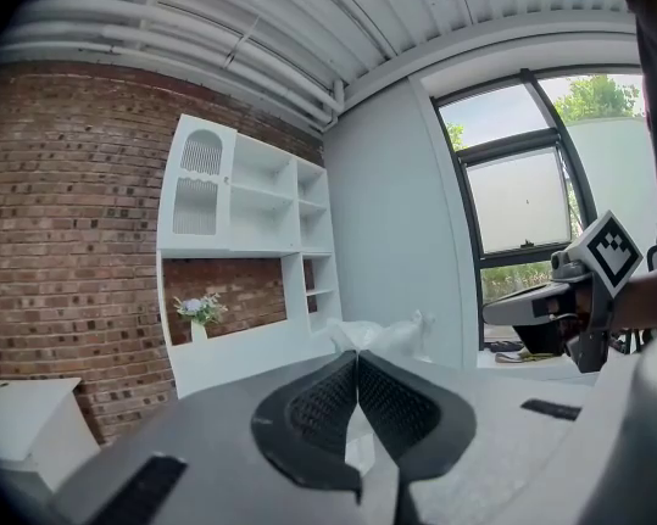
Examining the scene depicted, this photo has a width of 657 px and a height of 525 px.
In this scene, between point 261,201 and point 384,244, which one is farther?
point 384,244

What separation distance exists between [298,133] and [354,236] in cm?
121.9

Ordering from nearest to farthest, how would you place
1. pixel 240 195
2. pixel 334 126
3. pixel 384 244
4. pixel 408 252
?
pixel 240 195, pixel 408 252, pixel 384 244, pixel 334 126

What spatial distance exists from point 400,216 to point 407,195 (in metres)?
0.17

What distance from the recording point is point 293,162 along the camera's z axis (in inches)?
46.31

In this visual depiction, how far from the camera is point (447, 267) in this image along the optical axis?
1048 millimetres

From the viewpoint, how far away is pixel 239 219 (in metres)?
1.11

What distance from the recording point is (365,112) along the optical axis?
1.52 meters

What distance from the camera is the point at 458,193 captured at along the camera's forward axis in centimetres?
98.8

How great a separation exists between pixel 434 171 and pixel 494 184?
1.686 feet

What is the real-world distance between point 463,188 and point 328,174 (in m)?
1.29

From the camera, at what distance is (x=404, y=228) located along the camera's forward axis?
126.3 centimetres

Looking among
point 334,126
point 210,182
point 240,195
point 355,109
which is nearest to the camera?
point 210,182

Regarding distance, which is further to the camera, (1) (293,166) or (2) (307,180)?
(2) (307,180)

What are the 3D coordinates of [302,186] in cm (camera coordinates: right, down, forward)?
(-22.8, -64.7, 151.9)

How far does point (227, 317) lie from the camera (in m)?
1.05

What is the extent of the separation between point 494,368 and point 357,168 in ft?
6.20

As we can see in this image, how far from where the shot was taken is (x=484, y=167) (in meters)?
1.05

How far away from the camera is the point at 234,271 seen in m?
1.12

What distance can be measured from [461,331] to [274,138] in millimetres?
2120

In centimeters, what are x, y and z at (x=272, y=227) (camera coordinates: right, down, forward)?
(-39.4, -24.6, 126.7)

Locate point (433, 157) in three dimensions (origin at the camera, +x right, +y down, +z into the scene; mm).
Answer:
(744, -773, 1097)
